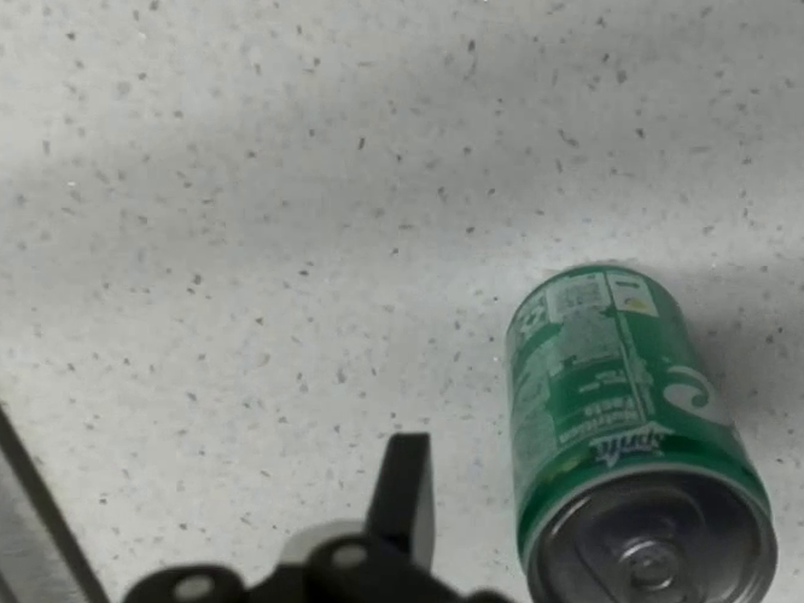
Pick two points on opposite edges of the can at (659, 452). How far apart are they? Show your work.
Actual span ~ 5.1 cm
Edges: (514, 477), (741, 439)
Span in pixels = sqrt((741 - 514)**2 + (477 - 439)**2) = 230 px
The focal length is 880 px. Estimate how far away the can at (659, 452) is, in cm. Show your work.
Distance = focal length * actual span / span in pixels = 880 * 5.1 / 230 = 19.5 cm
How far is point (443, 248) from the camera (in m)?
0.261
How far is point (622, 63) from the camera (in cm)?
23.8
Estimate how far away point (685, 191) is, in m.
0.258
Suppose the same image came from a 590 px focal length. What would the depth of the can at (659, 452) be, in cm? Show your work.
Distance = focal length * actual span / span in pixels = 590 * 5.1 / 230 = 13.1 cm
